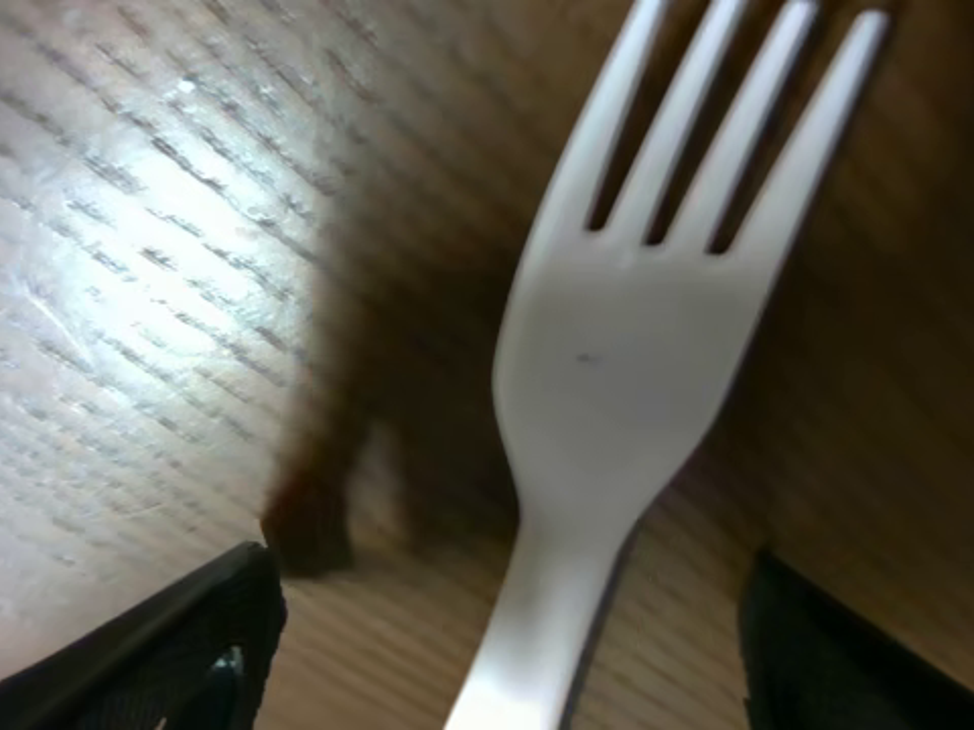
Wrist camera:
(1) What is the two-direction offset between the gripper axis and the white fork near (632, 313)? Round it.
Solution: The offset is 0.02 meters right and 0.05 meters up.
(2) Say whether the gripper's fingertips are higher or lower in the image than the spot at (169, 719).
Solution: In the image, the gripper's fingertips appear higher than the spot at (169, 719).
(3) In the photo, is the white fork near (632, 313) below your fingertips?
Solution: No.
